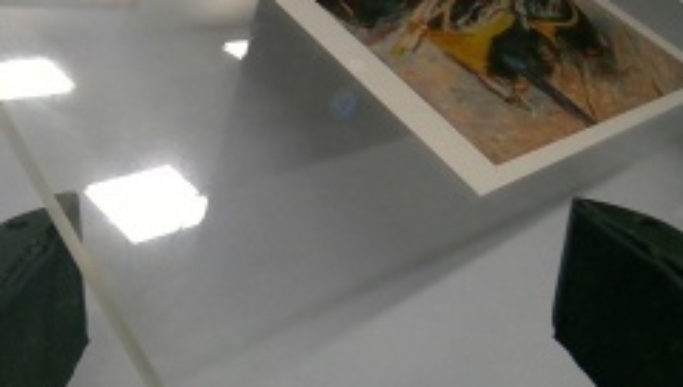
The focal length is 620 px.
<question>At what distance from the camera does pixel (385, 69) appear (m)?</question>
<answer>0.166 m</answer>
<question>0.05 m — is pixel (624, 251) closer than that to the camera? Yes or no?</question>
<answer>no</answer>
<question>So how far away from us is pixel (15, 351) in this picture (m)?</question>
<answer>0.065 m</answer>
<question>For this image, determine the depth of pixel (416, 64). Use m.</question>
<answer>0.174 m</answer>
